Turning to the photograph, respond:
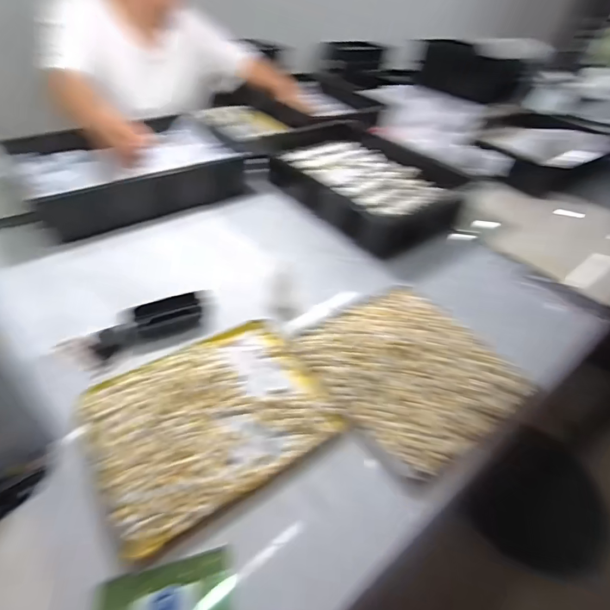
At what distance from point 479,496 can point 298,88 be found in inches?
57.15

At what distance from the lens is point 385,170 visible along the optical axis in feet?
2.75

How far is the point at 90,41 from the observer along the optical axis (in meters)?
0.86

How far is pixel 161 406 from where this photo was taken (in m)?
0.41

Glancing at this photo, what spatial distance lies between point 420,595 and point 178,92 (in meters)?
1.68

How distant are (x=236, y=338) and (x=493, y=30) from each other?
190.2 centimetres

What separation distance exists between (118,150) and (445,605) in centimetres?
143.5

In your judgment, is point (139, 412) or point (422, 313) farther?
point (422, 313)

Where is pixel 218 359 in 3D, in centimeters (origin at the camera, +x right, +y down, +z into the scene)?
(-11.1, 6.8, 47.8)

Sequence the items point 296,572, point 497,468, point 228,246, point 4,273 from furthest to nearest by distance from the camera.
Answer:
point 497,468 → point 228,246 → point 4,273 → point 296,572

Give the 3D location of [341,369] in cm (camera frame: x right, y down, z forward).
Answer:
(4.5, 8.0, 46.7)

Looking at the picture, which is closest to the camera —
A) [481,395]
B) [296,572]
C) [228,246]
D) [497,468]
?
[296,572]

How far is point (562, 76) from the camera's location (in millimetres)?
1344

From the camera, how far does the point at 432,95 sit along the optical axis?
112.1 centimetres

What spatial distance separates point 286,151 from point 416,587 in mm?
1286

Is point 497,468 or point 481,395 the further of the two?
point 497,468

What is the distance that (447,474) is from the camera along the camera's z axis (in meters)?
0.39

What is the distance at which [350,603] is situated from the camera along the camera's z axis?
0.31 meters

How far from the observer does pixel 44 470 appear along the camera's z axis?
372mm

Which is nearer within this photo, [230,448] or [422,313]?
[230,448]

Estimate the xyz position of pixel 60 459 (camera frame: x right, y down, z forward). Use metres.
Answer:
(-0.244, 0.154, 0.379)

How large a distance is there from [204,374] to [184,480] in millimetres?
116

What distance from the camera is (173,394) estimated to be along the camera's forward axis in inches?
16.59
